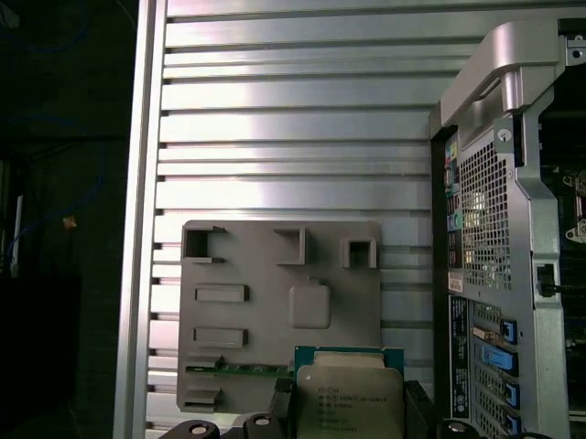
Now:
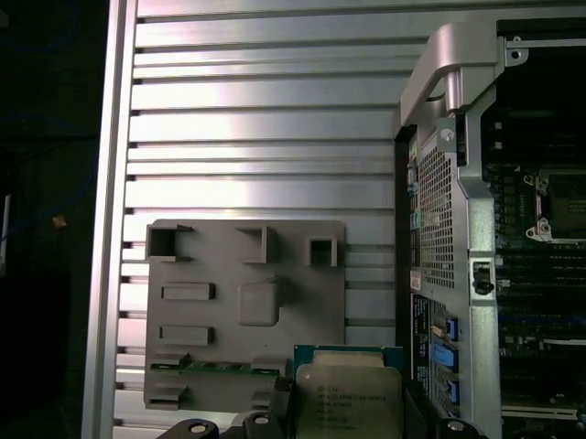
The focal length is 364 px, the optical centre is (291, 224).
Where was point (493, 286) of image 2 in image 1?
[559, 288]
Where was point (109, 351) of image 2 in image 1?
[141, 353]
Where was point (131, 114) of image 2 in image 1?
[161, 115]
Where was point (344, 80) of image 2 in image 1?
[378, 81]
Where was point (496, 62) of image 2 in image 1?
[557, 62]
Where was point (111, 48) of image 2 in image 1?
[140, 48]
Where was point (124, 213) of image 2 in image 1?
[155, 214]
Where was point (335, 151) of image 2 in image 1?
[369, 151]
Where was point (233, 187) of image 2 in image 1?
[264, 188]
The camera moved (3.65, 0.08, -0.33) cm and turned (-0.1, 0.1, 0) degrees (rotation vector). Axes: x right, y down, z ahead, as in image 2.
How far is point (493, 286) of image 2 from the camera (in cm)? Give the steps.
In image 1: (559, 288)
Lens distortion: small
Corrected for the turn = (559, 288) rotated by (0.1, -0.1, 0) degrees = (558, 287)
Parallax in x = 558 − 493 = 65 px
Pixels from centre = 558 − 291 = 267 px
Depth = (focal length × move right − pixels from centre × move ahead) / parallax = (364 × 3.65 − 267 × (-0.33)) / 65 = (1328.6 − (-88.11)) / 65 = 1416.71 / 65 = 21.8 cm
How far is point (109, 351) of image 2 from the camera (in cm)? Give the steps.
In image 1: (141, 353)
Lens distortion: small
Corrected for the turn = (141, 353) rotated by (0.1, -0.1, 0) degrees = (140, 352)
Parallax in x = 140 − 109 = 31 px
Pixels from centre = 140 − 291 = -151 px
Depth = (focal length × move right − pixels from centre × move ahead) / parallax = (364 × 3.65 − (-151) × (-0.33)) / 31 = (1328.6 − 49.83) / 31 = 1278.77 / 31 = 41.3 cm
